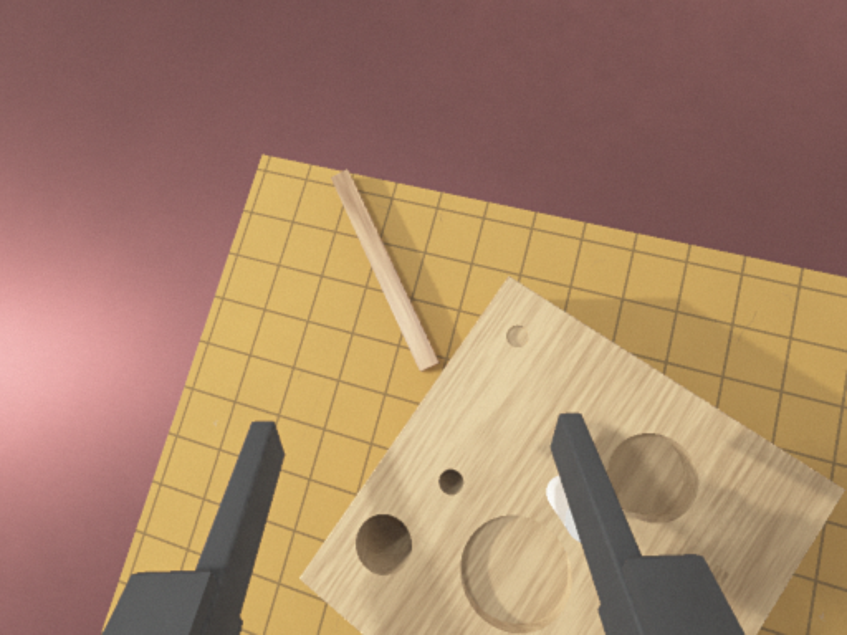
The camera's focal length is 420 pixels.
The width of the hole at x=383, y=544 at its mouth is 2.7 cm.
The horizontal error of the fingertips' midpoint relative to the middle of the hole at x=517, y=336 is 5.7 cm.
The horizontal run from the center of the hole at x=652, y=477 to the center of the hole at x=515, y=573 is 7.5 cm.
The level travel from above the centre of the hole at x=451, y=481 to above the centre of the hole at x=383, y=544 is 4.3 cm.
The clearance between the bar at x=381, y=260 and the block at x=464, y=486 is 0.9 cm.
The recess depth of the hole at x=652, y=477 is 1.3 cm.
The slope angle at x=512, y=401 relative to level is 0 degrees.
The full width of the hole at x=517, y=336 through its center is 1.1 cm.
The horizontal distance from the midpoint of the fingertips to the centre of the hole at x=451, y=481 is 3.0 cm.
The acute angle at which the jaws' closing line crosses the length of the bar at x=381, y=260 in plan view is 66 degrees.
